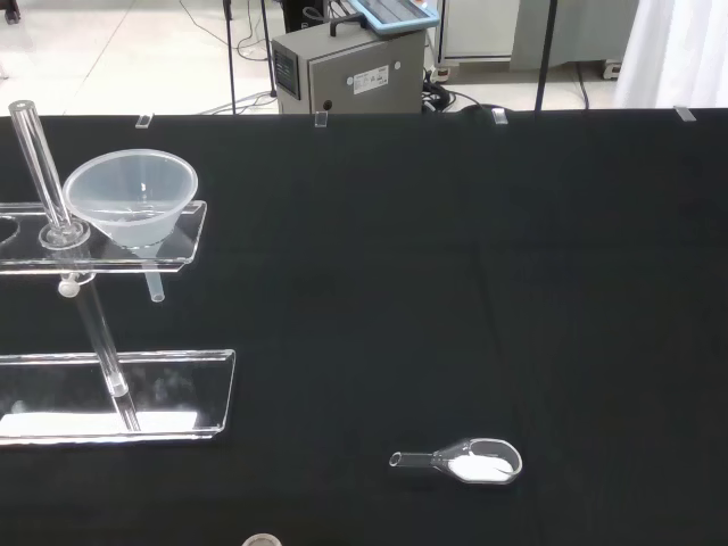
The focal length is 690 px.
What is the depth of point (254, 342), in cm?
68.8
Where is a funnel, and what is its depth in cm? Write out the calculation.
Position in the image: (131, 201)
Edges: (86, 163), (177, 218)
Size in pixels = √((177 − 86)² + (218 − 163)²) = 106 px
Actual size ≈ 7.7 cm
Distance from the camera = focal length × actual size ÷ size in pixels = 690 × 7.7 ÷ 106 = 50.1 cm
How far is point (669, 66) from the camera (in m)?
1.66
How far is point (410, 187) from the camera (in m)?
0.91
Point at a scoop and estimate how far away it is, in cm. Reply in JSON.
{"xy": [466, 462], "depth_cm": 57.5}
